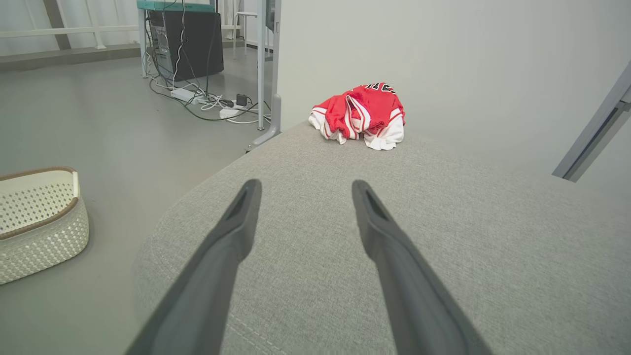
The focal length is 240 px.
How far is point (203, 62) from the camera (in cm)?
179.8
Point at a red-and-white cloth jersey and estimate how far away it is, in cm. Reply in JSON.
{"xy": [365, 110], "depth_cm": 46.9}
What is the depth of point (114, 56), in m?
2.075
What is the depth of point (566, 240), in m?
0.267
